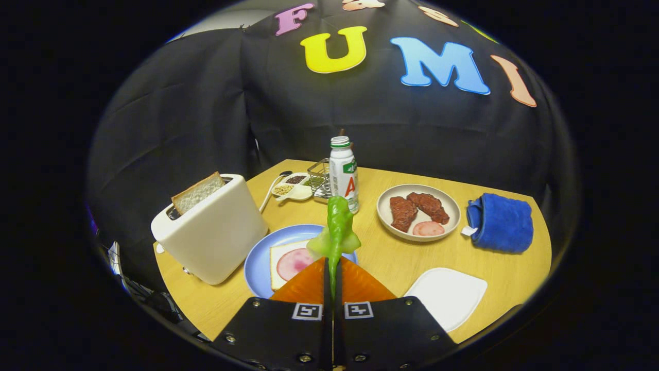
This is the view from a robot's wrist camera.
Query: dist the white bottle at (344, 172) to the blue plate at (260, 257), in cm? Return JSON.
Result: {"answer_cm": 26.4}
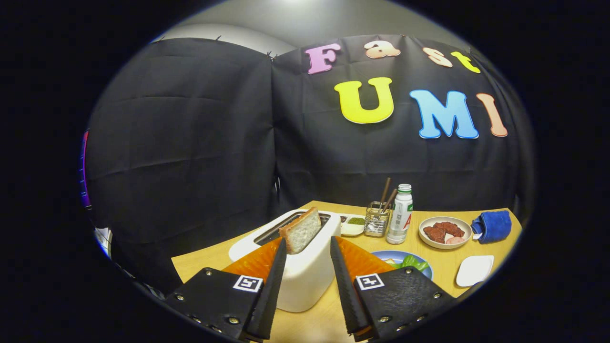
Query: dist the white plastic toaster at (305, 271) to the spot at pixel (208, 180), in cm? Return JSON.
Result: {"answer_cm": 75.3}
